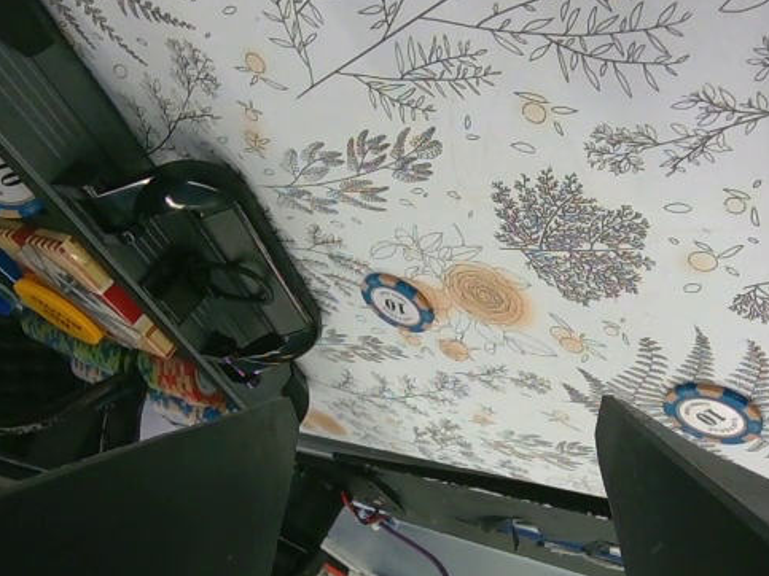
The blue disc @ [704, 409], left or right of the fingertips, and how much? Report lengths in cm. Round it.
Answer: It comes to 11 cm to the right.
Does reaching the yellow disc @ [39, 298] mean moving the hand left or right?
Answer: For the yellow disc @ [39, 298], it's left.
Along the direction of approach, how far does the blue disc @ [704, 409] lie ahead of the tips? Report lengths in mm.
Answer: 60 mm forward.
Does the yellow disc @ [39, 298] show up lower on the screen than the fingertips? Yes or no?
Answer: No.
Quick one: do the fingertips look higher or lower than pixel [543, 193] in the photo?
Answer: The fingertips are lower in the photo.
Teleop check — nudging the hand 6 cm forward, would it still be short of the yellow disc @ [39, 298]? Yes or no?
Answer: yes
